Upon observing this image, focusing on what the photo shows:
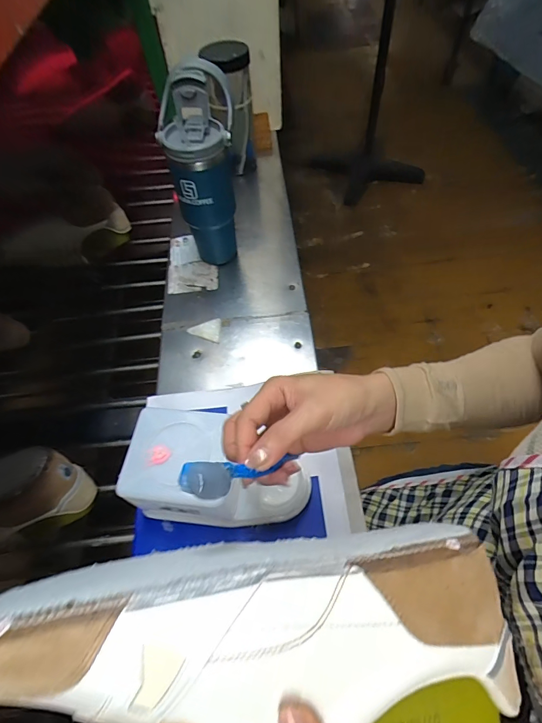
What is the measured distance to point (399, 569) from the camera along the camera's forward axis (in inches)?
7.61

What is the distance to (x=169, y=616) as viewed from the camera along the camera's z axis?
0.160 m

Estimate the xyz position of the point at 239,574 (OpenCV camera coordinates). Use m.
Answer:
(-0.015, 0.103, 0.181)

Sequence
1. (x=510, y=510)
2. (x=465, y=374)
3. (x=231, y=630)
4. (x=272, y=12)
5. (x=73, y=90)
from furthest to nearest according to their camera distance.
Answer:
(x=73, y=90), (x=272, y=12), (x=465, y=374), (x=510, y=510), (x=231, y=630)

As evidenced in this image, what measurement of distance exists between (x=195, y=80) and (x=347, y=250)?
147.3 centimetres

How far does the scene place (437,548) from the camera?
203 mm

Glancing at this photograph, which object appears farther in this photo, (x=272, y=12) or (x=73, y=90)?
(x=73, y=90)

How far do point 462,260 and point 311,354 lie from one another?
1.512 metres

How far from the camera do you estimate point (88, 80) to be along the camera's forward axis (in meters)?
1.109

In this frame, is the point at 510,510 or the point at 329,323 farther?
the point at 329,323

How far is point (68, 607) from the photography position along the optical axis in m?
0.156

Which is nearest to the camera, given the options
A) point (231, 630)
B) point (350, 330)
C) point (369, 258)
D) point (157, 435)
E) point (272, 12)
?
point (231, 630)

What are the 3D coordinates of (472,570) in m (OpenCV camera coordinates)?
(0.108, 0.112, 0.202)

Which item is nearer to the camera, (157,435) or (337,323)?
(157,435)

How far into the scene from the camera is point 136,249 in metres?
0.793

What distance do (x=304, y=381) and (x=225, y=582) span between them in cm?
15.3

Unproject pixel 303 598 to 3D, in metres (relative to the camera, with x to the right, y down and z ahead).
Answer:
(0.016, 0.114, 0.181)

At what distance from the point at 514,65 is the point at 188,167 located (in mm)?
2187

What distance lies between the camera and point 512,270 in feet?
5.514

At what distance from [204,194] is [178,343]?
22.5cm

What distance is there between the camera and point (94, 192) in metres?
0.699

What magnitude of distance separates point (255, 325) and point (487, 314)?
4.330 ft

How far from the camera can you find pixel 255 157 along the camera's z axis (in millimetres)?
853
